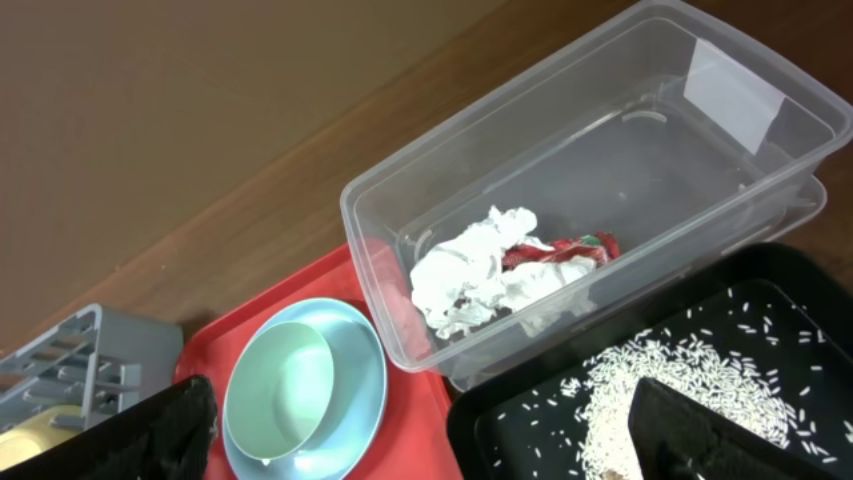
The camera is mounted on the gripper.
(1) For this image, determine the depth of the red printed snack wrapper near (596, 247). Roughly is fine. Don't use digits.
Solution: thirty-five centimetres
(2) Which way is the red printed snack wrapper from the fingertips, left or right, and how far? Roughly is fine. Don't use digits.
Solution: fourteen centimetres to the right
